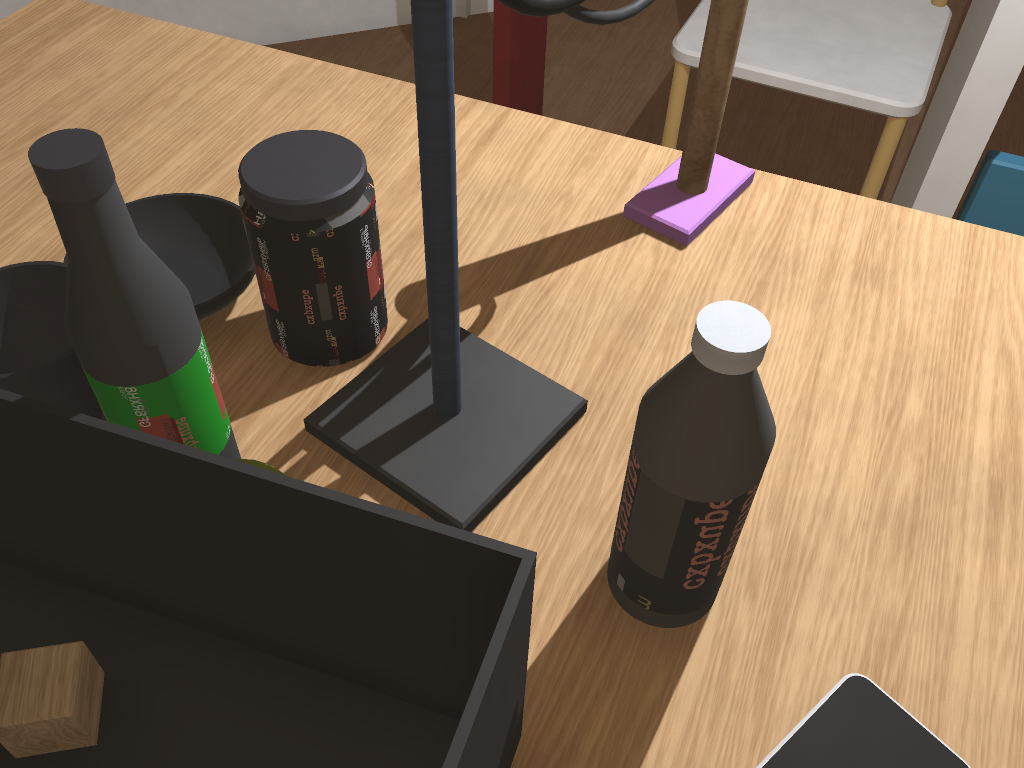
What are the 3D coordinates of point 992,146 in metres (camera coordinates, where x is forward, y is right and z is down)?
(2.276, 1.175, -0.581)

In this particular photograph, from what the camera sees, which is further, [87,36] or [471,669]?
[87,36]

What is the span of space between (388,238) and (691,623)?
37.4cm

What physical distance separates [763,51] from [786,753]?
1.441 m

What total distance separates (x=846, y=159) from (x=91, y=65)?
1817mm

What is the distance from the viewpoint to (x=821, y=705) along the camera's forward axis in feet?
1.532

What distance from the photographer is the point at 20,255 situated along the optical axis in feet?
2.267

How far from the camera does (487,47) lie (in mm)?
2534

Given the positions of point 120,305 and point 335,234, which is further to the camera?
point 335,234

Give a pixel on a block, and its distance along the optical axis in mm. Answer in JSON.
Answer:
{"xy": [49, 699], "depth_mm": 426}

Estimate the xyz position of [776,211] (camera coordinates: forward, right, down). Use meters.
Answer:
(0.750, 0.213, -0.139)

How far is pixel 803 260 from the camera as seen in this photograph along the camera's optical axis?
71.0cm

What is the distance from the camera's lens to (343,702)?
1.533 feet

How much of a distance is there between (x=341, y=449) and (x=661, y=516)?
0.723ft

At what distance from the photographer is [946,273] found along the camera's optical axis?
70.5cm

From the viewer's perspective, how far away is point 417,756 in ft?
1.477

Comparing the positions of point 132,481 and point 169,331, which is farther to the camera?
point 169,331

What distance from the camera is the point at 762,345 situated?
369 mm
